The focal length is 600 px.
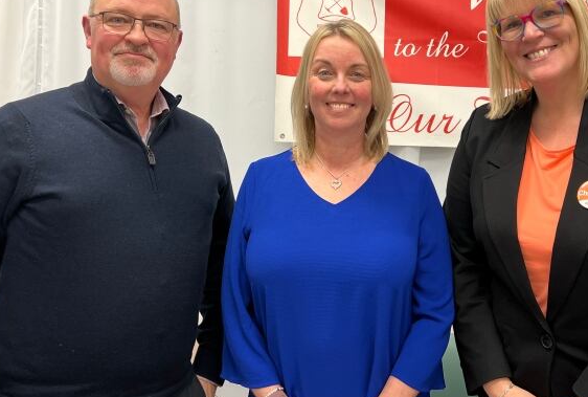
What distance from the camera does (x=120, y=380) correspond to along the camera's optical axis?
1.38 metres

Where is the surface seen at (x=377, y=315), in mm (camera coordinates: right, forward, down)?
(187, 1355, 262)

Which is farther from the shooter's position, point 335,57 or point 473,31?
point 473,31

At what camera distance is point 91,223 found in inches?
51.8

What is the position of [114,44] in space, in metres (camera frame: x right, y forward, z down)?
(-0.41, 1.41, -0.35)

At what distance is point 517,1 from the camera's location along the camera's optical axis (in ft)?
4.19

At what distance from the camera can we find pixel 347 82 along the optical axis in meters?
1.45

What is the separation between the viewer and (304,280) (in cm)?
135

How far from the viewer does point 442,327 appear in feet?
4.55

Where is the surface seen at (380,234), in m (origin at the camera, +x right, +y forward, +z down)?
(0.20, 1.38, 0.08)

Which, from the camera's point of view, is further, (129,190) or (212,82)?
(212,82)

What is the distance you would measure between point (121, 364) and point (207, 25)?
70.3 inches

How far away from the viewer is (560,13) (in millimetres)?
1249

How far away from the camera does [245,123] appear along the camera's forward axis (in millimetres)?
2765

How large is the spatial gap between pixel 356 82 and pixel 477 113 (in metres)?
0.32

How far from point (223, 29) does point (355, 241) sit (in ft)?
5.49

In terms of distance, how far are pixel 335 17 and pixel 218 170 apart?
1.23m

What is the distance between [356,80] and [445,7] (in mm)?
1230

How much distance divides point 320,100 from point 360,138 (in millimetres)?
161

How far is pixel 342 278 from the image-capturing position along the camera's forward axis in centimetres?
134
